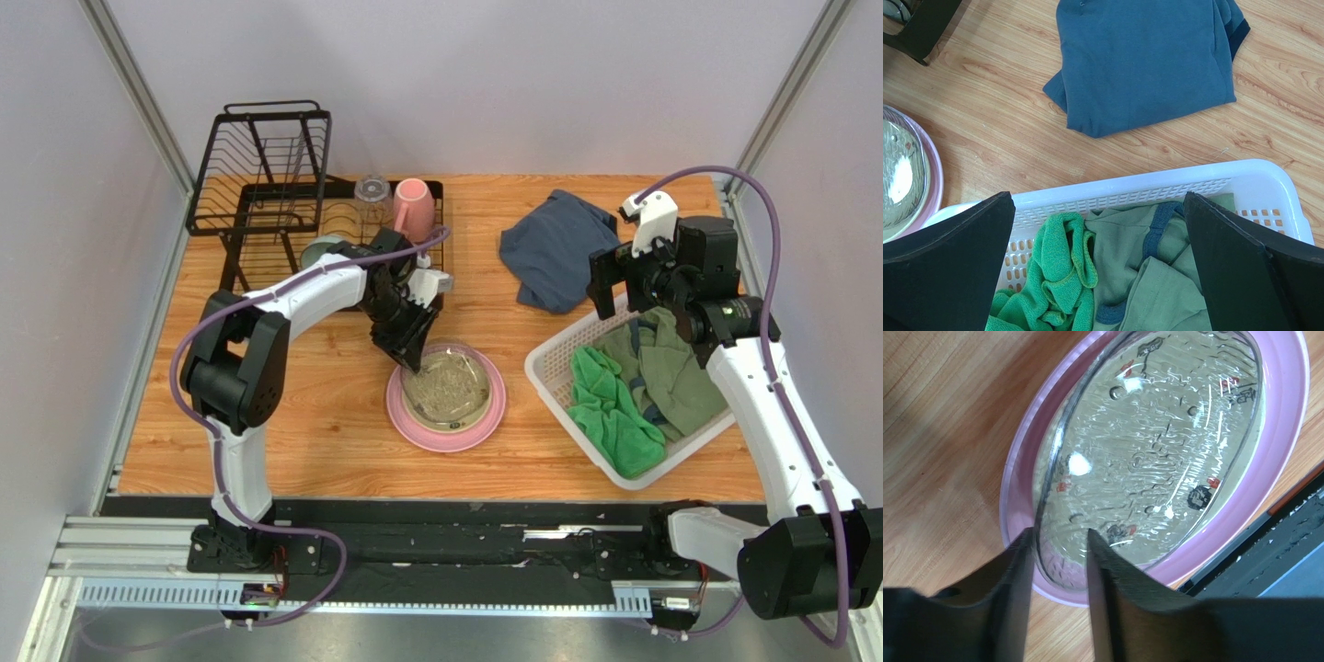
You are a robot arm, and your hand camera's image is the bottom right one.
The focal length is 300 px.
The pink plate at [1278, 434] — how far ahead of the fingertips along the approach axis? I need it in mm.

approximately 72 millimetres

Does the pink plate at [1278, 434] lie on the left-hand or right-hand side of the gripper?

right

